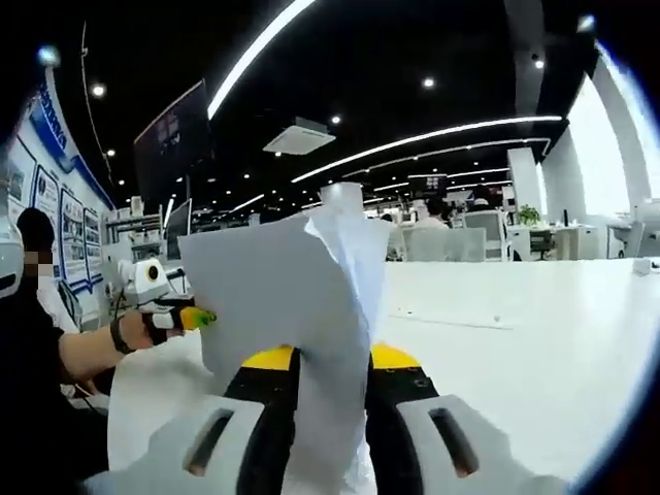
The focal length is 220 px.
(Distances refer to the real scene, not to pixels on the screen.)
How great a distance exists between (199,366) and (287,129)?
323.2 cm

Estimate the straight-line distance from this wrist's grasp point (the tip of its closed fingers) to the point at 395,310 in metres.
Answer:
0.40

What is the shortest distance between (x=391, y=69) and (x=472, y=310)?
2933mm

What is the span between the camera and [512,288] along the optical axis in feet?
1.46

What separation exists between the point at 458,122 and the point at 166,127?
4.43 m

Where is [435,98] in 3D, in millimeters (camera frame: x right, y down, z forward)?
(1645, -2377, 2486)

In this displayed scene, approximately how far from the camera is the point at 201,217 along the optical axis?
558.3 cm

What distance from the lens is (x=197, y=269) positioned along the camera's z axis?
243mm

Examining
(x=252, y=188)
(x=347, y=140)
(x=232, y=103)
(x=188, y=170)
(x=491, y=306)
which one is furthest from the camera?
(x=252, y=188)

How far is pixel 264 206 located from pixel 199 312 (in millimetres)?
5919

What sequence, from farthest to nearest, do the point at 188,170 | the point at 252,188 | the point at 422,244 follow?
1. the point at 252,188
2. the point at 422,244
3. the point at 188,170

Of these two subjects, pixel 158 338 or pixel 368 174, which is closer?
pixel 158 338

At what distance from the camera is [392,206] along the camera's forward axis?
547.7 cm

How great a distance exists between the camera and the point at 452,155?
4772 millimetres

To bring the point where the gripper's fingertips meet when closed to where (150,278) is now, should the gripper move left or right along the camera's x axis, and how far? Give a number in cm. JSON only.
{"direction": "left", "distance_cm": 29.7}

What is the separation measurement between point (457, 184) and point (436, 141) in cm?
241.9

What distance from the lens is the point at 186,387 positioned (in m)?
0.23

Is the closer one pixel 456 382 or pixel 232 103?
pixel 456 382

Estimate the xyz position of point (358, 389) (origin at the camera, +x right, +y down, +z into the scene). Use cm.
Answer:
(1.5, 7.4, 9.8)

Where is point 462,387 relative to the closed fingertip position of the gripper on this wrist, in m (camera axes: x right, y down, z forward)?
(0.152, 0.114, 0.065)

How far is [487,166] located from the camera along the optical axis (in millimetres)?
4879

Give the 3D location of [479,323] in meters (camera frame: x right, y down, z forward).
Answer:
(0.290, 0.142, 0.335)

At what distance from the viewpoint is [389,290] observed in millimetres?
661

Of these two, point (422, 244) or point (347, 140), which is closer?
point (422, 244)

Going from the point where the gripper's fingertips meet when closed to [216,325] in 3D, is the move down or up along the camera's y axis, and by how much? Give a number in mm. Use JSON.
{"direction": "down", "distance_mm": 45}

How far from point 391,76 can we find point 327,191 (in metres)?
4.41

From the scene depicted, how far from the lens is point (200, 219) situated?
219.72 inches
